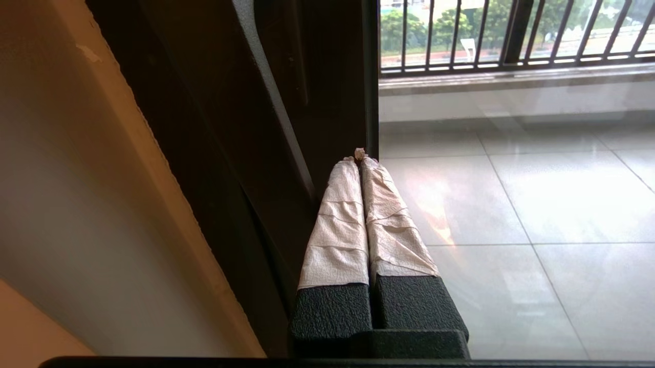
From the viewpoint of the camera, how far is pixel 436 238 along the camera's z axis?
1.252m

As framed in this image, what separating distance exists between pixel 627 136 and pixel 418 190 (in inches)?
41.28

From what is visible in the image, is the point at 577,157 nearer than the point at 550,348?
No

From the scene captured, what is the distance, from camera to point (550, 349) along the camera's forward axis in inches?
36.96

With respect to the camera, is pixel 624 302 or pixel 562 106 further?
pixel 562 106

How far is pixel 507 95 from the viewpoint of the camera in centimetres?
160.9

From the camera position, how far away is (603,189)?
4.361 ft

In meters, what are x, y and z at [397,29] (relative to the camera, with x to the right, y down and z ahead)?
(0.321, -0.730, 1.517)

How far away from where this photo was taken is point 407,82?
63.48 inches

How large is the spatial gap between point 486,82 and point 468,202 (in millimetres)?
628

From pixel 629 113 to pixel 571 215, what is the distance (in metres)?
0.814

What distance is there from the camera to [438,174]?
4.913ft

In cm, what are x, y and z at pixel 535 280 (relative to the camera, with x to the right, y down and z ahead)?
(69.2, 30.7, 109.1)

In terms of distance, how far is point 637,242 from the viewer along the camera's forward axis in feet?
3.785

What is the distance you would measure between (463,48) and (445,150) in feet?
1.623

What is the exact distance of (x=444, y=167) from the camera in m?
1.515

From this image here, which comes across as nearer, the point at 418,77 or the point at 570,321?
the point at 570,321

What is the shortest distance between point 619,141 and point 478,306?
115.0 centimetres

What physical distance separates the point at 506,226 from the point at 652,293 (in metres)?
0.445

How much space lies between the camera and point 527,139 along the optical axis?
1.582 metres

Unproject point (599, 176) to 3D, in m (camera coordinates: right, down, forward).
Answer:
(1.150, -0.051, 1.382)
